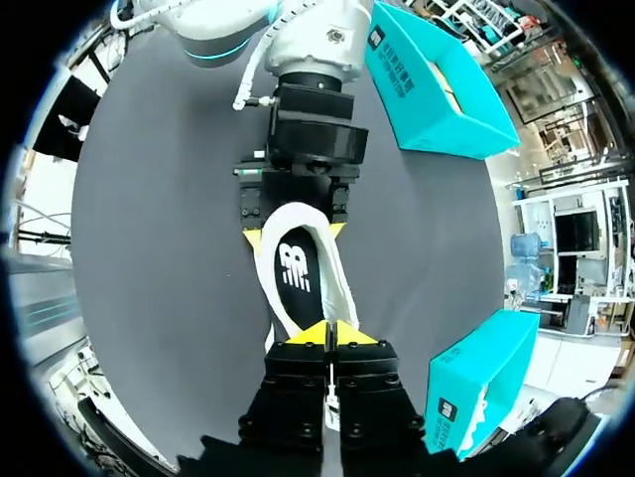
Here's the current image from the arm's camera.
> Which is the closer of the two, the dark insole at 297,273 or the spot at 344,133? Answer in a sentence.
The spot at 344,133 is in front.
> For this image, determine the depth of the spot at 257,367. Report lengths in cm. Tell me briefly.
Depth: 25 centimetres.
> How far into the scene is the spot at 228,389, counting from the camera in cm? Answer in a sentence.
I'd estimate 23 centimetres.
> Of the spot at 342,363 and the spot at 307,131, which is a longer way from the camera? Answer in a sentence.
It would be the spot at 307,131.
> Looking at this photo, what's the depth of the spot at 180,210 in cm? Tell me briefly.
Roughly 22 centimetres from the viewpoint.
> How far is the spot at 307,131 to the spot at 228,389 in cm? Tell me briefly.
Around 34 centimetres.
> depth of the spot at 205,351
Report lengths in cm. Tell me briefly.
Close to 22 centimetres.
